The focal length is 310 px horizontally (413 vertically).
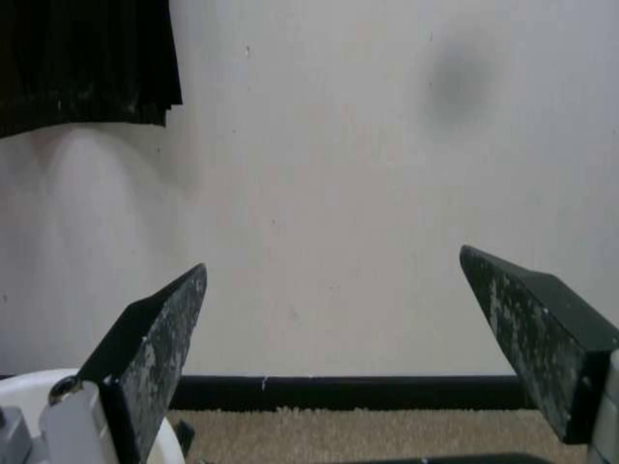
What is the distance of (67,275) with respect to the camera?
50.3 centimetres

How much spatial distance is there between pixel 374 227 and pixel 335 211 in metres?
0.067

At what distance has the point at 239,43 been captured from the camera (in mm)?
407

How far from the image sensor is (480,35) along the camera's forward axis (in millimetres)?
415

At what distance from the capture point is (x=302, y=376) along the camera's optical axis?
0.580 m

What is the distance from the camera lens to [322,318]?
1.800ft

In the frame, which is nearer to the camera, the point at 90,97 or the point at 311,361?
the point at 90,97

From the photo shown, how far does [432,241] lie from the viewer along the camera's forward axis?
0.509 metres

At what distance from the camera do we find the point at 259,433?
0.521m

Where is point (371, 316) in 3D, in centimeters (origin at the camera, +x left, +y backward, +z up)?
(-11.0, -55.0, -10.8)

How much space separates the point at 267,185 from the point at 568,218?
1.598ft

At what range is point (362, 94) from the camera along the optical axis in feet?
1.423

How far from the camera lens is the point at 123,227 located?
48.3 centimetres

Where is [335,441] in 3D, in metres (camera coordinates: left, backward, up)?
(-0.044, -0.503, -0.251)

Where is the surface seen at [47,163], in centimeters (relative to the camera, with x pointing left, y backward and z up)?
(37.4, -44.7, 7.7)

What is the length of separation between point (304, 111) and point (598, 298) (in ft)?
1.896

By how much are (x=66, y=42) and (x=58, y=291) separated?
0.307m

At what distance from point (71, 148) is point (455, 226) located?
0.583m

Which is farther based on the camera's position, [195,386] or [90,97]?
[195,386]

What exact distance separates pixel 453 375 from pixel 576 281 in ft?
0.797
